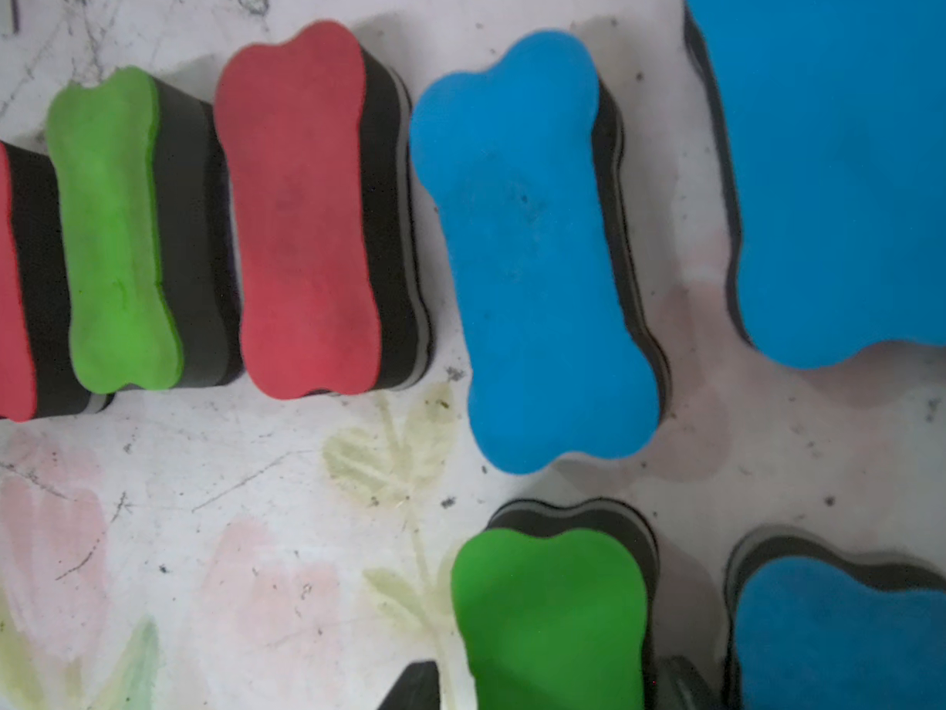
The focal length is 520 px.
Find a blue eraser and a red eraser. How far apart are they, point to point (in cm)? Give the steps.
Blue eraser: pixel (514, 130), depth ≈ 9.3 cm
Red eraser: pixel (309, 104), depth ≈ 10.7 cm
Gap in the image plane ≈ 4.5 cm
Depth gap = 10.7 - 9.3 = 1.4 cm
Straight-line distance = √(gap in the image plane² + depth gap²) = √(4.5² + 1.4²) = 4.7 cm
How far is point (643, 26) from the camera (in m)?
0.10
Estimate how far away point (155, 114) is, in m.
0.12
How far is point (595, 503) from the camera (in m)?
0.11
